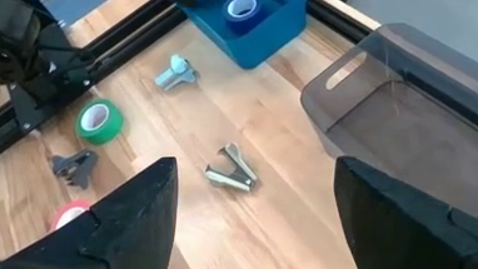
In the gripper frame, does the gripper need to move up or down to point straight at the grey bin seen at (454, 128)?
down

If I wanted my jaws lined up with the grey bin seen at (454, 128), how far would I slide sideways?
right by 22.4 cm

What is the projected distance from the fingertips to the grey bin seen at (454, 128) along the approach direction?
28.5 cm

